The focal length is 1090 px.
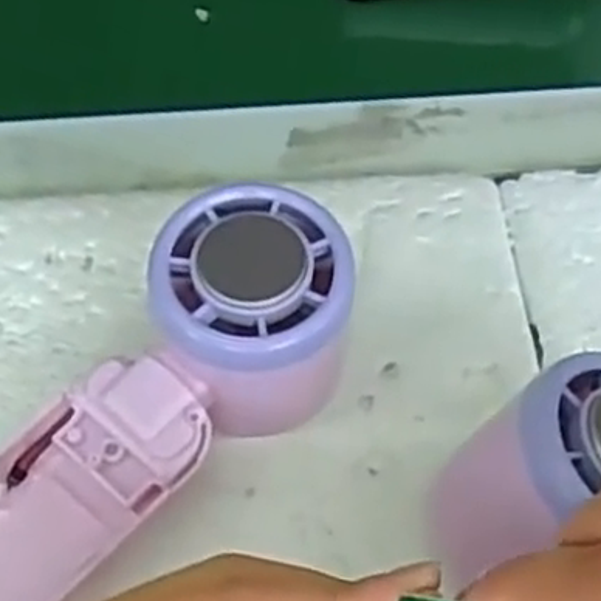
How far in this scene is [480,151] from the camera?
0.405 m

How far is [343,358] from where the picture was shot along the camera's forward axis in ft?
1.124

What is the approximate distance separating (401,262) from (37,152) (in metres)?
0.141

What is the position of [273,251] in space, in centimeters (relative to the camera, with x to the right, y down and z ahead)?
(-0.7, -1.3, 29.6)

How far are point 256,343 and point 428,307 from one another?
0.253 ft

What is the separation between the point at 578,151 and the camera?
406mm

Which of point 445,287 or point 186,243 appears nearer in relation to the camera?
point 186,243

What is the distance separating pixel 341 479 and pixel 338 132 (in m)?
0.144

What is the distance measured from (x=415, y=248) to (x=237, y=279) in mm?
89

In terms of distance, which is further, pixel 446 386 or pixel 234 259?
pixel 446 386

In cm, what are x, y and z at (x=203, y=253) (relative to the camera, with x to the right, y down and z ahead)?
(-2.6, -1.3, 29.6)

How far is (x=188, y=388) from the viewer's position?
0.297 meters

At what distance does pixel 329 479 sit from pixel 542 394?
0.261 feet

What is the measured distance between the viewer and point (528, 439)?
263 mm

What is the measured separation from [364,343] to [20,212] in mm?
124

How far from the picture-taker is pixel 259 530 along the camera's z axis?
31.0 centimetres

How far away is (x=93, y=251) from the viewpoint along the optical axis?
0.362 metres

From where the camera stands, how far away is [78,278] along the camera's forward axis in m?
0.357

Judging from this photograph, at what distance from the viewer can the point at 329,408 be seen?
33.3 centimetres

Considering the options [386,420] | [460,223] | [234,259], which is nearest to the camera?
[234,259]

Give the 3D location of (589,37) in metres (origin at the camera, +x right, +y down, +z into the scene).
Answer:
(0.130, -0.119, 0.484)

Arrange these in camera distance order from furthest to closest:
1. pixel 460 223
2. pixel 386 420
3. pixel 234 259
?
pixel 460 223
pixel 386 420
pixel 234 259

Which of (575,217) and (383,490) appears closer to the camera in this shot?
(383,490)
